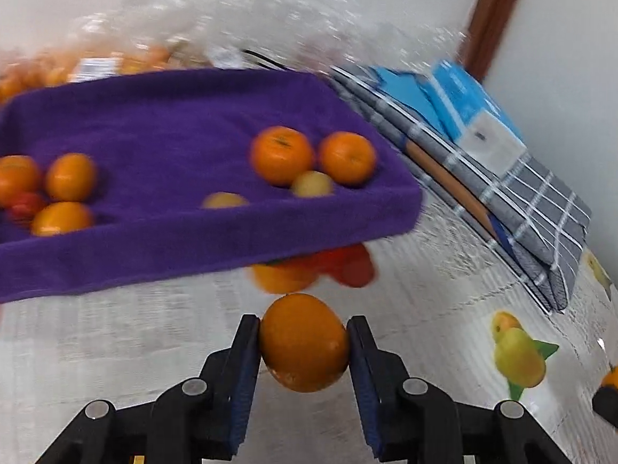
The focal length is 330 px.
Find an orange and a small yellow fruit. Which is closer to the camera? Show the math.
Orange: pixel (303, 341), depth ≈ 10.4 cm
Small yellow fruit: pixel (309, 185), depth ≈ 21.6 cm
Comparison: 10.4 < 21.6
Closer: orange
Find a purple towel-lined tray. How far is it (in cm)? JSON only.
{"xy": [167, 139], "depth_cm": 24.9}
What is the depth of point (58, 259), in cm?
13.2
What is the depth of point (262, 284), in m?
0.19
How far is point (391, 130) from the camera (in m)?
0.29
